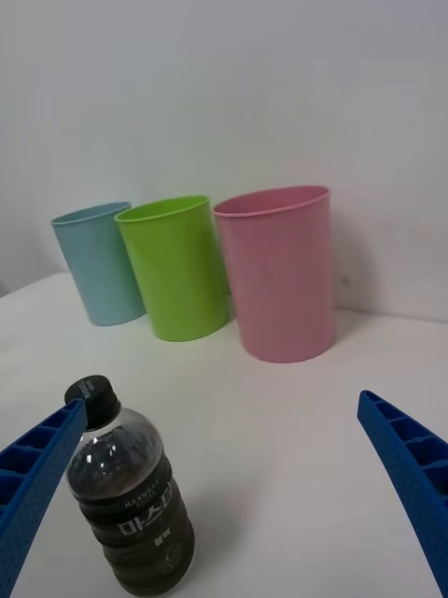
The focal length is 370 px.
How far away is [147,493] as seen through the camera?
24.9 cm

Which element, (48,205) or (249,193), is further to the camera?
(48,205)

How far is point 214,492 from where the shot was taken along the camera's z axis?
36.0cm

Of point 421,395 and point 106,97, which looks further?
point 106,97

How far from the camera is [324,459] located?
37.2 centimetres

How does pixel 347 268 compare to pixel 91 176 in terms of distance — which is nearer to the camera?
pixel 347 268

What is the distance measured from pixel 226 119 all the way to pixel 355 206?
0.861 ft

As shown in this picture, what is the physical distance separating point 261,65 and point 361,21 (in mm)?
148

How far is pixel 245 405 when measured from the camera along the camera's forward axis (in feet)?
1.53

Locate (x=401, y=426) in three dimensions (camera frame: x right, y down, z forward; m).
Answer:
(0.059, 0.040, 0.118)

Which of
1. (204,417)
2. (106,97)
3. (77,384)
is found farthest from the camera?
(106,97)

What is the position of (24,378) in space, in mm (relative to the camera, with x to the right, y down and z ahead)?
(-335, 132, 625)

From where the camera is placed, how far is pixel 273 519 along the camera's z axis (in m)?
0.32

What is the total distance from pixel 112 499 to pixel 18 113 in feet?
3.45

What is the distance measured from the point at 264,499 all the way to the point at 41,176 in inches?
39.93

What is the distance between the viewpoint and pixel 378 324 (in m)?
0.58

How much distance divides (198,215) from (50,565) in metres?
0.47

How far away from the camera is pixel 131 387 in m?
0.55

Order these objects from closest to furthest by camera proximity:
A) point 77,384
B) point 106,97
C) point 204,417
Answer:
point 77,384, point 204,417, point 106,97

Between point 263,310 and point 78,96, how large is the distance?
659 mm

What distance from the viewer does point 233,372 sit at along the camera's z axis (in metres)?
0.54

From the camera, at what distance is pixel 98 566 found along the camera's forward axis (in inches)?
12.34

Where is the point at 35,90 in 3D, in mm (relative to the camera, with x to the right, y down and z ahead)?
(-444, -507, 869)
